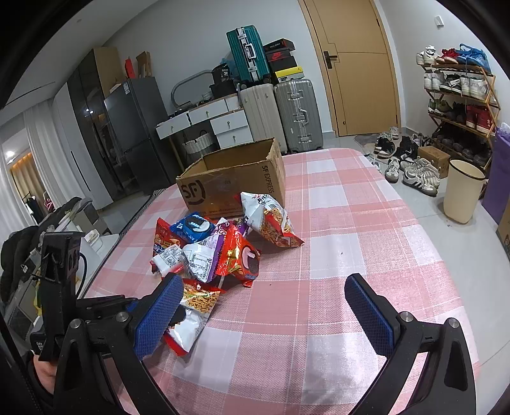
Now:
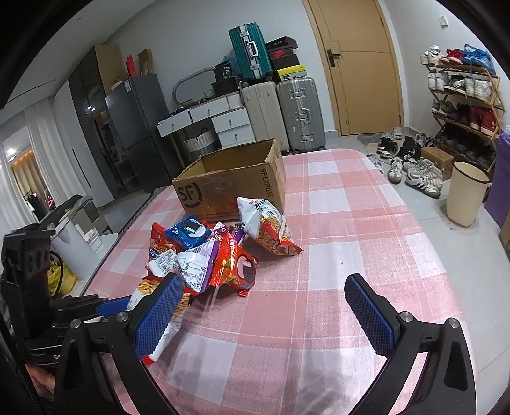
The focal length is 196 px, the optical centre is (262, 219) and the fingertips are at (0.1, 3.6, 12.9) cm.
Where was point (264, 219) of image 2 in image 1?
[267, 211]
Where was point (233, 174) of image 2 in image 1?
[236, 171]
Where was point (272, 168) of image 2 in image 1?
[273, 165]
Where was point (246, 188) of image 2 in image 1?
[248, 185]
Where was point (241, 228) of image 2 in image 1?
[244, 222]
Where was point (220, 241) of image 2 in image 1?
[224, 235]
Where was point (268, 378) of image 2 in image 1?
[274, 365]
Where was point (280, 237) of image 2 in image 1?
[283, 229]
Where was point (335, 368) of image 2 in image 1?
[338, 353]
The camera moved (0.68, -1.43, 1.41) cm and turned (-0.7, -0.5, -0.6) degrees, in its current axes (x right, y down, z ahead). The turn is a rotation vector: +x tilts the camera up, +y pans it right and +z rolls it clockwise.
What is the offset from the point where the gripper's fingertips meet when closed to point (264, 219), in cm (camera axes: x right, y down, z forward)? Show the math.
Same point in image 1: (267, 211)
Lens distortion: small
Corrected for the turn = (267, 211) rotated by (0.7, 0.5, 0.6) degrees = (269, 209)
Parallax in y = 209 - 219 = -10 px
Pixels from centre = 209 - 219 = -10 px
Depth = (focal length * move down - pixels from centre * move ahead) / parallax = (196 * (-1.43) - (-10) * 1.41) / (-10) = (-280.28 - (-14.1)) / (-10) = -266.18 / (-10) = 26.6 cm
Right of the camera = (x - centre x) * depth / focal length = (264 - 262) * 26.6 / 196 = 0.3 cm
Down from the camera = (y - centre y) * depth / focal length = (219 - 219) * 26.6 / 196 = 0.0 cm
From the fingertips = (right, down, depth) - fingertips = (0.3, 0.0, 26.6) - (0.1, 3.6, 12.9) = (0.2, -3.6, 13.7) cm
Would closing now pinch that exact spot? no
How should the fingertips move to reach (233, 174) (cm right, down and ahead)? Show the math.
Same point in image 1: (236, 171)
Lens distortion: small
Corrected for the turn = (236, 171) rotated by (0.7, 0.5, 0.6) degrees = (238, 168)
Parallax in y = 168 - 174 = -6 px, too small to triangulate
Estimated depth: about 35.5 cm
Right of the camera: about -5.5 cm
Down from the camera: about -8.4 cm
From the fingertips = (right, down, depth) - fingertips = (-5.5, -8.4, 35.5) - (0.1, 3.6, 12.9) = (-5.6, -12.0, 22.6) cm
Would closing now pinch that exact spot? no
